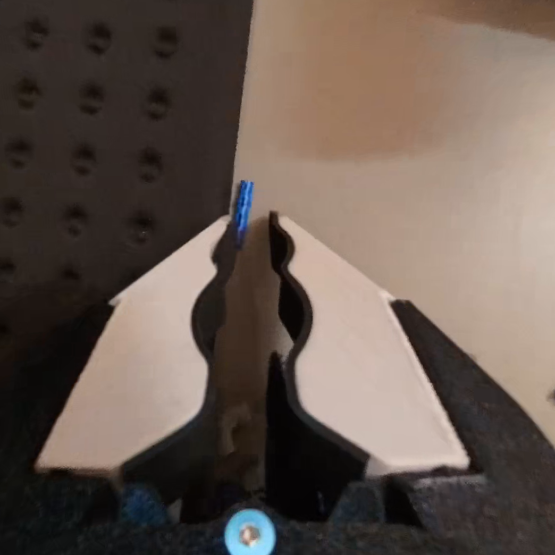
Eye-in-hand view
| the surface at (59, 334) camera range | 145 millimetres. |
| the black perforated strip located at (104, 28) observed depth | 144 millimetres. |
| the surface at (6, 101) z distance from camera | 146 millimetres. |
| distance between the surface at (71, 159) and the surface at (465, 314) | 148 millimetres. |
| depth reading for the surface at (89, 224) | 145 millimetres. |
